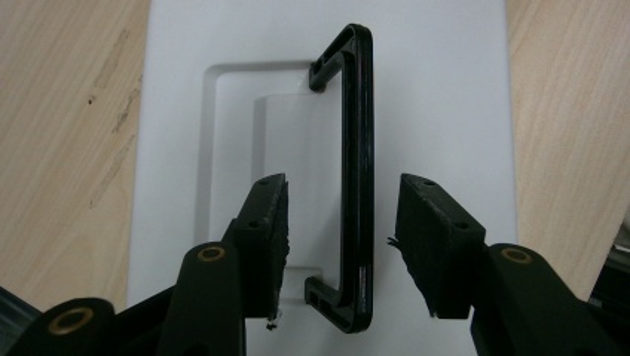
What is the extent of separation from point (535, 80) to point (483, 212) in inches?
3.31

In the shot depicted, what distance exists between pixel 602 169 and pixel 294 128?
0.518 ft

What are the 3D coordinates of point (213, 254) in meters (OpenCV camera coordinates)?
(-0.023, 0.017, 0.072)

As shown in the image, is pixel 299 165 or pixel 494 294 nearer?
pixel 494 294

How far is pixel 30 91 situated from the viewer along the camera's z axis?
20.0 cm

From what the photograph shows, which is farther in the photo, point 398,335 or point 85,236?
point 85,236

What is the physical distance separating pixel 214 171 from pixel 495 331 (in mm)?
131

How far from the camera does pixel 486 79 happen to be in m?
0.150

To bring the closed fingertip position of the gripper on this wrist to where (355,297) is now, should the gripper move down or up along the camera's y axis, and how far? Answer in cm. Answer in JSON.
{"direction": "down", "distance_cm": 3.1}

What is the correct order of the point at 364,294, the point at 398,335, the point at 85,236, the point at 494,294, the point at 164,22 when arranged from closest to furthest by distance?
the point at 494,294, the point at 364,294, the point at 398,335, the point at 164,22, the point at 85,236

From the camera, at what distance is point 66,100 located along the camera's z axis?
19.6 centimetres

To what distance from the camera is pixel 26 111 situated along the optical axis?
7.82 inches

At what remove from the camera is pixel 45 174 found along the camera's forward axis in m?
0.193

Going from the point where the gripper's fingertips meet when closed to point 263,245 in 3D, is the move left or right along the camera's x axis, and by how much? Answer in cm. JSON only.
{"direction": "left", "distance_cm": 2.1}

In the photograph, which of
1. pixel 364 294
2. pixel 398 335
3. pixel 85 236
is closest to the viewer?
pixel 364 294

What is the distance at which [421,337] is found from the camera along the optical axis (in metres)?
0.140

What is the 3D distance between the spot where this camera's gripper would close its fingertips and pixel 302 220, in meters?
0.040

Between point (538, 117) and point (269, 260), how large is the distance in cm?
16.6

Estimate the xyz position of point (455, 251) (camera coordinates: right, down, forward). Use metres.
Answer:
(0.031, 0.016, 0.071)

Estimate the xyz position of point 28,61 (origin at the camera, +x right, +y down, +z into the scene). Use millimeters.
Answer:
(-180, -74, 202)

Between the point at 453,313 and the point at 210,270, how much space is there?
5.8 cm

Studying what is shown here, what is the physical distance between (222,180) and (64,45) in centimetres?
14.6

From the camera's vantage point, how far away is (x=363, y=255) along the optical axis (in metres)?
0.103

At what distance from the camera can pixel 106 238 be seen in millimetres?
184

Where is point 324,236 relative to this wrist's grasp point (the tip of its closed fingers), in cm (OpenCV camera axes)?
(-0.5, 1.9, 3.3)

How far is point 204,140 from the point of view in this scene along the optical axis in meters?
0.157
